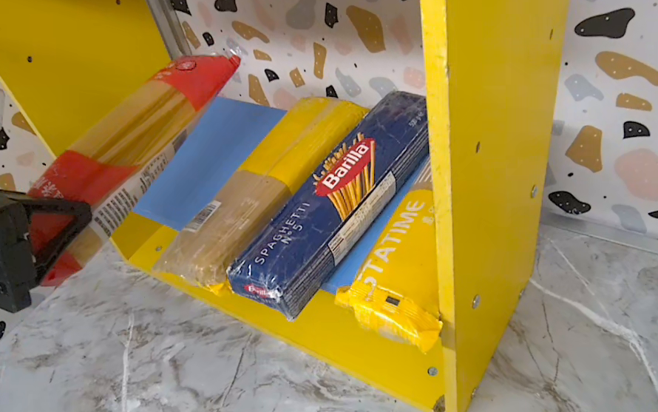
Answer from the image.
Input: Give an estimate of the distance between the surface at x=379, y=308 and the surface at x=319, y=32.
Output: 0.454 m
Input: The surface at x=456, y=218 is less than 0.12 m from camera, true? Yes or no?
Output: no
Input: how far is it the surface at x=491, y=292 to the surface at x=480, y=204
Output: 0.118 m
Input: Does the surface at x=521, y=217 lie farther from the camera than the surface at x=319, y=32? Yes or no?
Output: no
Input: Compared with the surface at x=535, y=376, is the surface at x=480, y=204 closer to the camera? Yes or no?
Output: yes
Input: Give me the direct distance from the surface at x=535, y=376 to the surface at x=456, y=218.
Output: 0.258 m
